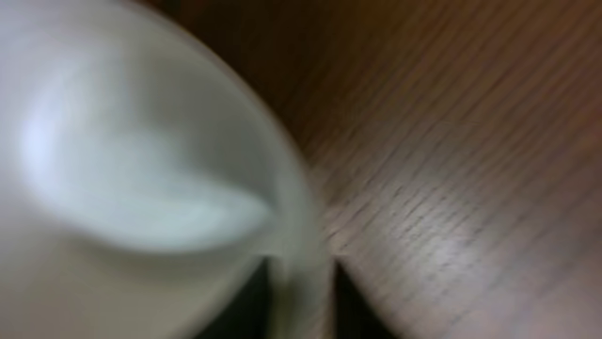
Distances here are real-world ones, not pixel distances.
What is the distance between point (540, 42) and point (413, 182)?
2.18 inches

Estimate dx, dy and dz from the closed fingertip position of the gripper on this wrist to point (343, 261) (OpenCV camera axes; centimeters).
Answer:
(1.8, 0.2, 2.6)

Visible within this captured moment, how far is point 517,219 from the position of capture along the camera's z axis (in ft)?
0.357

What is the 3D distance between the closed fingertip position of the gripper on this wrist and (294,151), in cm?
4.3

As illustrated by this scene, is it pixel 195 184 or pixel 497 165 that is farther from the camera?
pixel 195 184

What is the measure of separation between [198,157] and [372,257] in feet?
0.263

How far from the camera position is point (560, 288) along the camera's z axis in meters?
0.117

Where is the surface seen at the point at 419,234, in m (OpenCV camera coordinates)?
(0.045, 0.025, 0.114)

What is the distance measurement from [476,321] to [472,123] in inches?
3.33

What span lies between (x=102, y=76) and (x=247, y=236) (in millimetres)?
86

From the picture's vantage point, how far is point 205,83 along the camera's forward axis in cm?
11.5

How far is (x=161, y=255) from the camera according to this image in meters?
0.141

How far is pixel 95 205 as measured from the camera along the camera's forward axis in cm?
13.6

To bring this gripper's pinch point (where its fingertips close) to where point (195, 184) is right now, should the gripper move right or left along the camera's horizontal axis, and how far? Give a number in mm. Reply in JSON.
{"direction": "left", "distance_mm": 43}

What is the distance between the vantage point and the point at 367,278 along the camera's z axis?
0.402ft

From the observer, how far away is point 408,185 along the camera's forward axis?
0.107 meters

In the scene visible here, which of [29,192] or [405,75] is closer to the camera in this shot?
[405,75]

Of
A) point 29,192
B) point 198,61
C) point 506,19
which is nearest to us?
point 506,19

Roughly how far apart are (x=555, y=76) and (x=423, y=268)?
7.8 centimetres

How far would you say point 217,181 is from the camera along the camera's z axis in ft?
0.414

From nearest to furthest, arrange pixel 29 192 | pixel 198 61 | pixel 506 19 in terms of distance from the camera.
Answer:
pixel 506 19
pixel 198 61
pixel 29 192

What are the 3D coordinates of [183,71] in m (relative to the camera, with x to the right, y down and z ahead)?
(-0.043, -0.037, 0.114)

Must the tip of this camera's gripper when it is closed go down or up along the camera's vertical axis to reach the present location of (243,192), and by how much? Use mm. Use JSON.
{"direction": "up", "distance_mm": 25}

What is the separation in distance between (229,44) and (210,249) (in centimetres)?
8.7

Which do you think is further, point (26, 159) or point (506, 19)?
point (26, 159)

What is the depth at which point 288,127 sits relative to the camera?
10.5cm

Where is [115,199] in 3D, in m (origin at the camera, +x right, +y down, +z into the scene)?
(-0.081, 0.014, 0.134)
